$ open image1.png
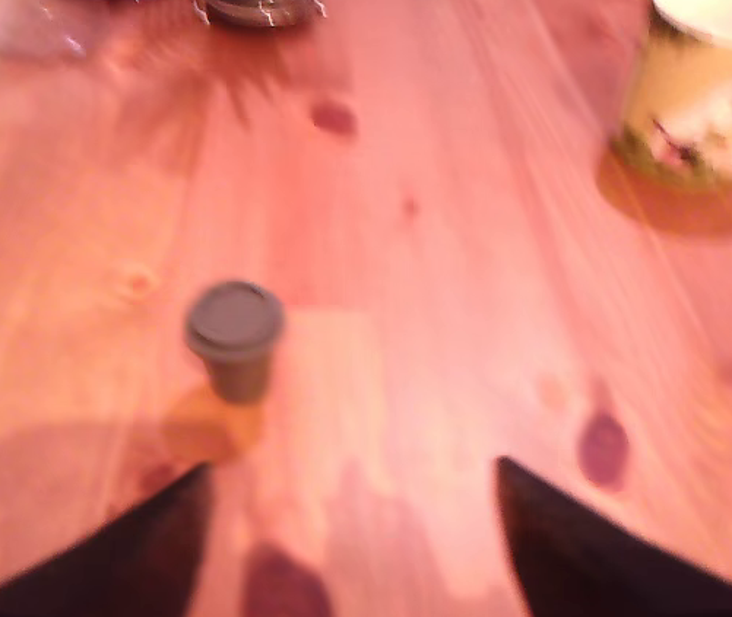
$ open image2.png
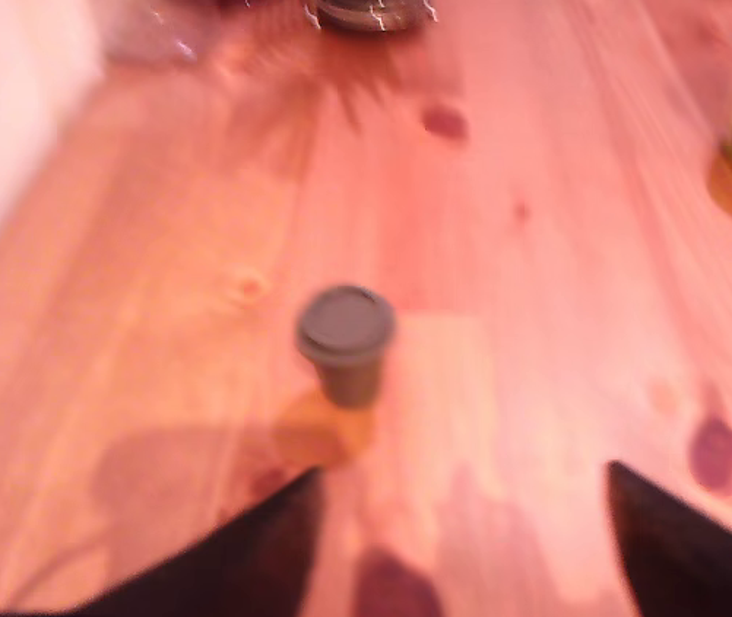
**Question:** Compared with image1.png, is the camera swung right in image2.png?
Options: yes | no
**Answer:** no

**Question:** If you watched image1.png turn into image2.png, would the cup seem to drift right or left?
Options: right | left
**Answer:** right

